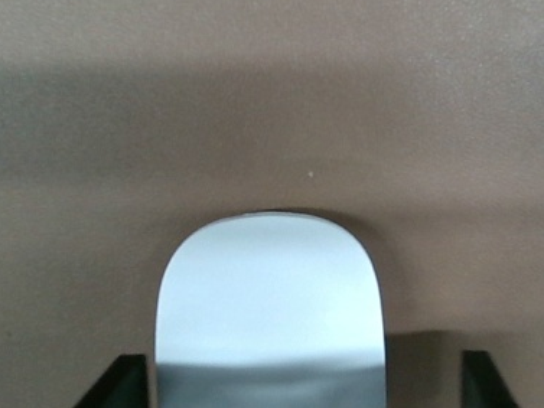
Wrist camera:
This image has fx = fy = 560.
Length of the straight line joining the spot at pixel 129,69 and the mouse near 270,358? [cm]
8.1 centimeters

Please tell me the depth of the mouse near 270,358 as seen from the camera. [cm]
14.4 centimeters

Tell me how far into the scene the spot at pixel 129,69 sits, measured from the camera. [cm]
14.5 centimeters

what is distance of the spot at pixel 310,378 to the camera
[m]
0.144 meters

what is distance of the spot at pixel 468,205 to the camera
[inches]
5.8 inches

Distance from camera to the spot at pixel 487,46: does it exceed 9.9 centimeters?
yes

